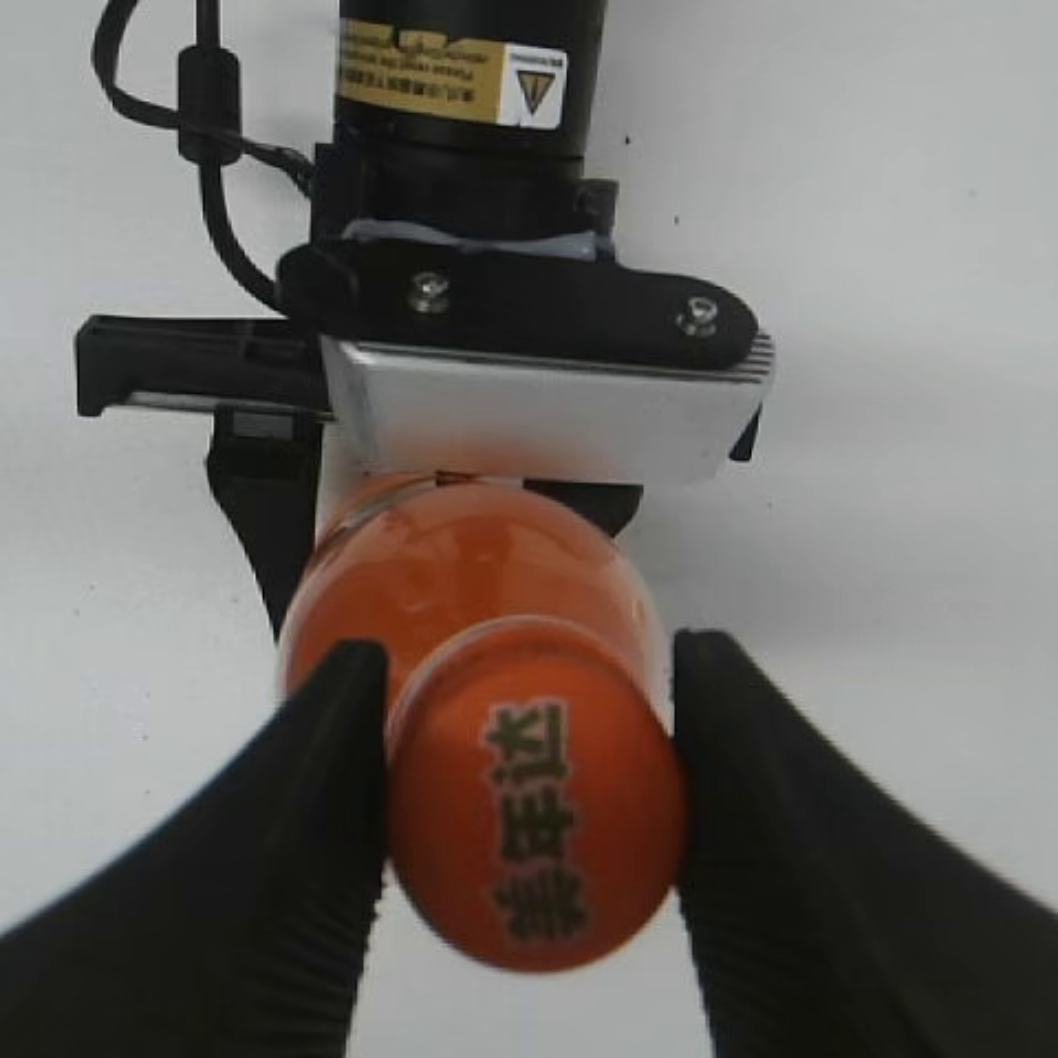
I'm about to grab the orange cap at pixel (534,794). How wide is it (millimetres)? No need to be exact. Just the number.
28
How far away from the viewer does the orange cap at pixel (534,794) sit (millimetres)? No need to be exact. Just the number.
99
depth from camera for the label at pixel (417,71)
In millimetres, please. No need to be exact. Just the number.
206
